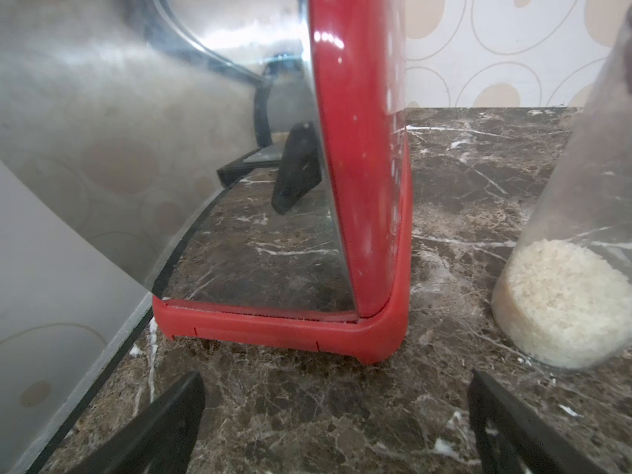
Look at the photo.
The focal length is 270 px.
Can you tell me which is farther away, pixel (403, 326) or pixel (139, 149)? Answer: Pixel (403, 326).
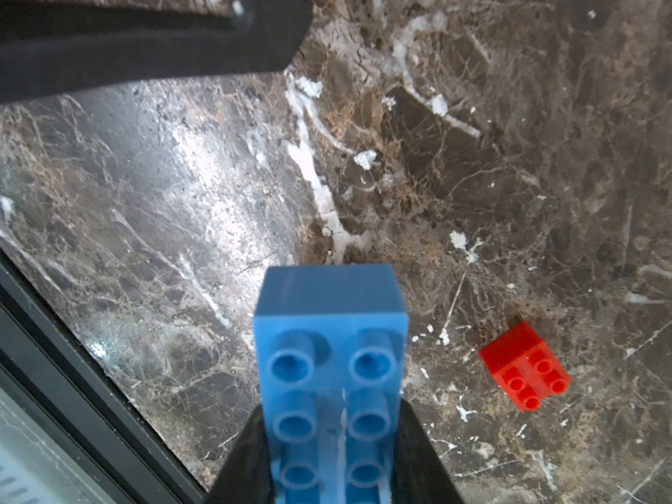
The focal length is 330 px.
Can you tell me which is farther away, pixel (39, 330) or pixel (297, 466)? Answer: Pixel (39, 330).
